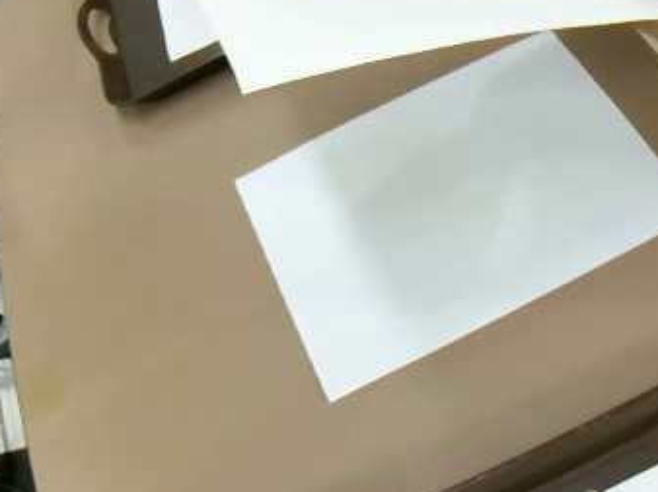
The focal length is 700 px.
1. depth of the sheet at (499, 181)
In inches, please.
Somewhere near 20.1 in.
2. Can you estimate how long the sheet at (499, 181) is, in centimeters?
29.6 cm end to end.
